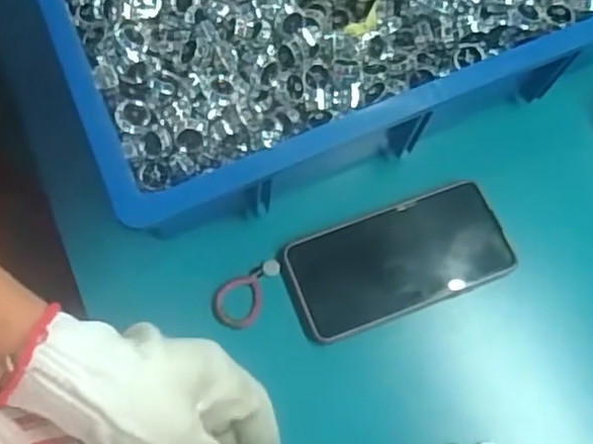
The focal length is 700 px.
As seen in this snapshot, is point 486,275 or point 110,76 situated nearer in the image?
point 110,76

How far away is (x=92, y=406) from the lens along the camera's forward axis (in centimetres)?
34.4

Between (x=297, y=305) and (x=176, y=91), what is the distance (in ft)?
0.609

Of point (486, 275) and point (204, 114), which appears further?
point (486, 275)

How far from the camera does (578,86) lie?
2.088 ft

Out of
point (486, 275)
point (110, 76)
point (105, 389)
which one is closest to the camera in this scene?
point (105, 389)

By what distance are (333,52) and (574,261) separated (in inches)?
10.42

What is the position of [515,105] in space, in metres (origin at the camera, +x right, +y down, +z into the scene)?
(0.193, -0.104, 0.620)

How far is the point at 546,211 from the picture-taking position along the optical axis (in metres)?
0.607

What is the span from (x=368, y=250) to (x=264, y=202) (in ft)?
0.295

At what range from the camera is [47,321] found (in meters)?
0.350

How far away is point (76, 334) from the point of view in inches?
14.09

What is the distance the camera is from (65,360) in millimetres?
346

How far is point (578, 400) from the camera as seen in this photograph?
0.558 m

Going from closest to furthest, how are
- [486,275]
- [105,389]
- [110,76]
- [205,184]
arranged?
[105,389], [205,184], [110,76], [486,275]

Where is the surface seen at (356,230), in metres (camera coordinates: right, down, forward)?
(0.047, 0.005, 0.564)

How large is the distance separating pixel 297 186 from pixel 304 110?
8.9cm

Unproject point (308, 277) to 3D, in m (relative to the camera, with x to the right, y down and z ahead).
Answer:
(0.008, 0.041, 0.548)

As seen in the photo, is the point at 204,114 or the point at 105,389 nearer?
the point at 105,389

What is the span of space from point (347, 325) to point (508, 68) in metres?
0.222

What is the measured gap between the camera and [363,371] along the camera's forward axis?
561mm

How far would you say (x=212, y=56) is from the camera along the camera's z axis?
49.7 centimetres

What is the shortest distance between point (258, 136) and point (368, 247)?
0.434 ft
